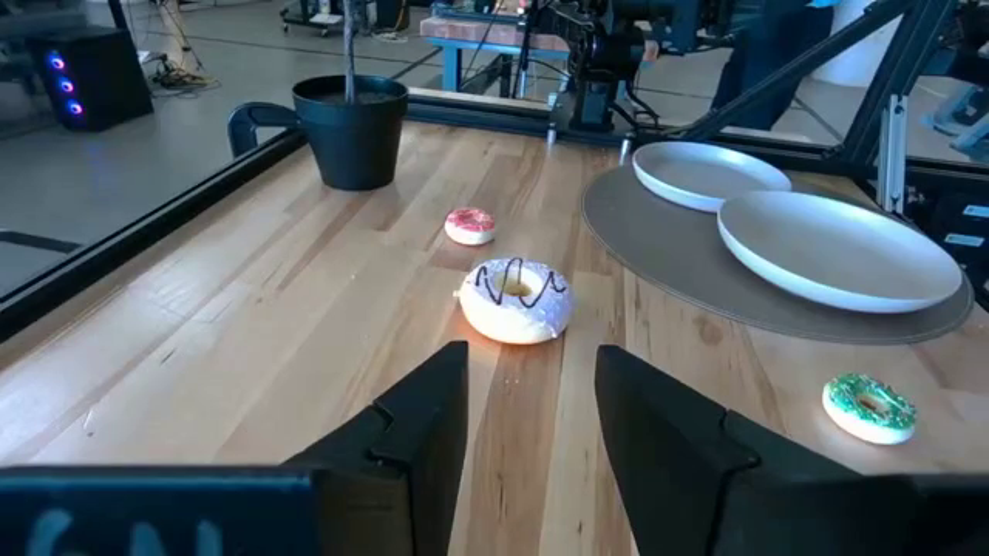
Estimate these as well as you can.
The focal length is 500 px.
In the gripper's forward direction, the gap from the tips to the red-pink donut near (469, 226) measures 38.3 cm.
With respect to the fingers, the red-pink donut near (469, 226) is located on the left.
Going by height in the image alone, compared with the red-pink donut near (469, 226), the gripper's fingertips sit lower.
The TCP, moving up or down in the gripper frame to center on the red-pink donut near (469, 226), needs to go 6.0 cm down.
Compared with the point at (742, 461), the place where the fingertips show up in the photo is higher.
